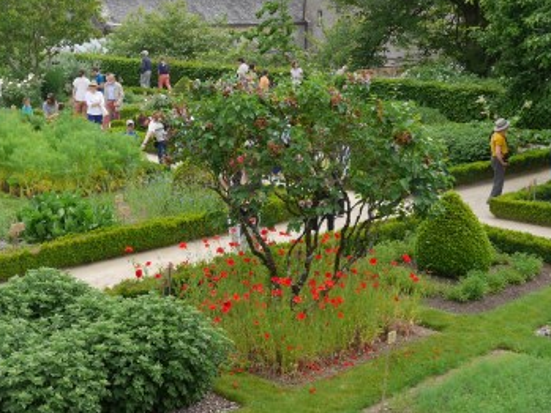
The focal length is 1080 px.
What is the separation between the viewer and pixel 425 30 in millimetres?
29000

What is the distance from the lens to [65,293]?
29.6ft

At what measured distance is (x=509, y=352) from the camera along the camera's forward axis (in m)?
10.1

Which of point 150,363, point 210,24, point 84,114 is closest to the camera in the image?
point 150,363

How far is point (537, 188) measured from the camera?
16.5 meters

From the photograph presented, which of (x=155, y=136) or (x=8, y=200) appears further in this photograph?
(x=155, y=136)

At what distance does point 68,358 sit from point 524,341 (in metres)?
4.67

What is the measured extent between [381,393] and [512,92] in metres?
9.21

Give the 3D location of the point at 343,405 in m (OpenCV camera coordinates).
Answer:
(0.53, 1.58, 8.59)

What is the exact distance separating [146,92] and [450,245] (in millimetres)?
17713

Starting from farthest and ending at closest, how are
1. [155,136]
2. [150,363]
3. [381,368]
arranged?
[155,136]
[381,368]
[150,363]

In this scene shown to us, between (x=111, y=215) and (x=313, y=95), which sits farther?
(x=111, y=215)

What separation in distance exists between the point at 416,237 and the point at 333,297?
10.2ft

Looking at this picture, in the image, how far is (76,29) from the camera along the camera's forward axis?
26.9 metres

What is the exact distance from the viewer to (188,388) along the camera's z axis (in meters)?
8.30

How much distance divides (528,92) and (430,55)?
553 inches

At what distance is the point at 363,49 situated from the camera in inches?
1173

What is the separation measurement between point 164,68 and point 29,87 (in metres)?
4.68

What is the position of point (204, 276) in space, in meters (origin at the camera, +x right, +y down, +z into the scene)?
(-0.70, 0.69, 10.62)

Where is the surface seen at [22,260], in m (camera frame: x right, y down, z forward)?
(-2.90, 0.63, 12.22)

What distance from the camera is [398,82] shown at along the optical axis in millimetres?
25727

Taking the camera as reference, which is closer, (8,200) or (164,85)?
(8,200)

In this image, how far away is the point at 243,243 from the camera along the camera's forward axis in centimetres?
1291
